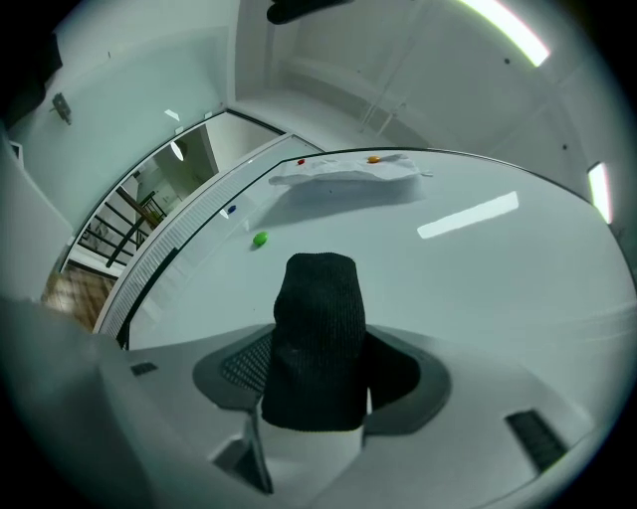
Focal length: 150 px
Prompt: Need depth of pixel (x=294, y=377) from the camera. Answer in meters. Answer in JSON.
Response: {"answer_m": 0.069}

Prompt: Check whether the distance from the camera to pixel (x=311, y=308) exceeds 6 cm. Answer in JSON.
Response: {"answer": true}

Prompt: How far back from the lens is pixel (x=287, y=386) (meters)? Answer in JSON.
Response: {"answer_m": 0.067}

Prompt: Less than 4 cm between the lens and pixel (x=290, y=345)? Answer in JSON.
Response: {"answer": false}

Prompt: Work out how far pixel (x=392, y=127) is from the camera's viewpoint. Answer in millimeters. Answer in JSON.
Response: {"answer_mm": 1345}

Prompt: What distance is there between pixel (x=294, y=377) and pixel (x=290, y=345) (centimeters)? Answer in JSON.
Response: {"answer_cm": 1.9}

